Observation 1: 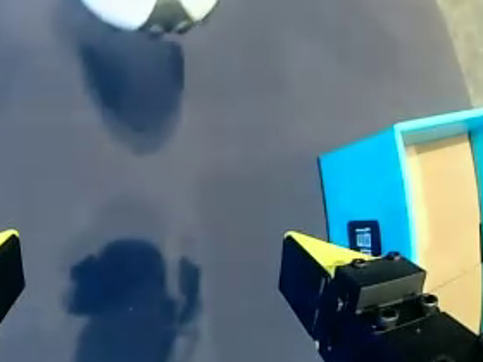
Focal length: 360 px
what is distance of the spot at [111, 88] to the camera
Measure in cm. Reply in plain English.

The picture puts the spot at [111, 88] at a depth of 36.1 cm.

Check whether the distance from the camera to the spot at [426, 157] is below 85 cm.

yep

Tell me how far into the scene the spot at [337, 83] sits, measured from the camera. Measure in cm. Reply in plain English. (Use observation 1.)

The scene depth at the spot at [337, 83] is 44.4 cm.

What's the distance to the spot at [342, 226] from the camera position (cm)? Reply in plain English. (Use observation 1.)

The picture puts the spot at [342, 226] at a depth of 38.6 cm.

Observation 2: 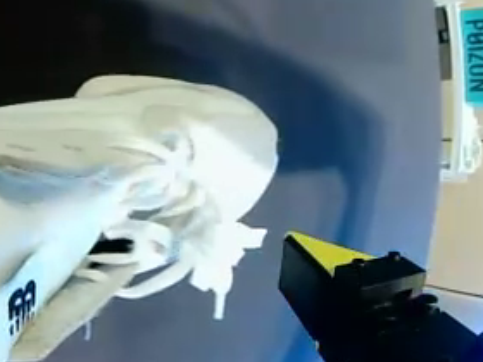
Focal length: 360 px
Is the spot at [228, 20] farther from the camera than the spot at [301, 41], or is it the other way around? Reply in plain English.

In terms of distance to the camera, between the spot at [228, 20] and the spot at [301, 41] the larger belongs to the spot at [301, 41].

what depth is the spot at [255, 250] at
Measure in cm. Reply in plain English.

The spot at [255, 250] appears at a camera distance of 32.0 cm.

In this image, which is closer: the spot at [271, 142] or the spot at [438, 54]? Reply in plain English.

Measured from the camera, the closer of the spot at [271, 142] and the spot at [438, 54] is the spot at [271, 142].

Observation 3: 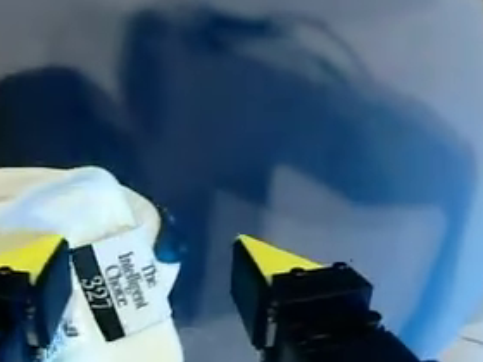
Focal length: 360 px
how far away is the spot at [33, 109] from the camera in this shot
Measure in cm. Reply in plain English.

The spot at [33, 109] appears at a camera distance of 14.5 cm.

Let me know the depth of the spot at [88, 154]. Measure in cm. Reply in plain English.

Along the camera's viewing axis, the spot at [88, 154] is 16.3 cm out.

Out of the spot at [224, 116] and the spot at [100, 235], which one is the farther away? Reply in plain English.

Of the pair the spot at [224, 116] and the spot at [100, 235], the one farther out is the spot at [224, 116].

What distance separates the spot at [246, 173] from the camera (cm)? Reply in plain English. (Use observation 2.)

The camera sees the spot at [246, 173] at a depth of 19.4 cm.

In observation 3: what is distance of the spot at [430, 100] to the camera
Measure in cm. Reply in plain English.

From where the picture was taken, the spot at [430, 100] is about 35.4 cm away.

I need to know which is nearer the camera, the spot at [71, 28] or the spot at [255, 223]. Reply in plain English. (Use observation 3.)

Of the spot at [71, 28] and the spot at [255, 223], the lower depth value goes to the spot at [71, 28].

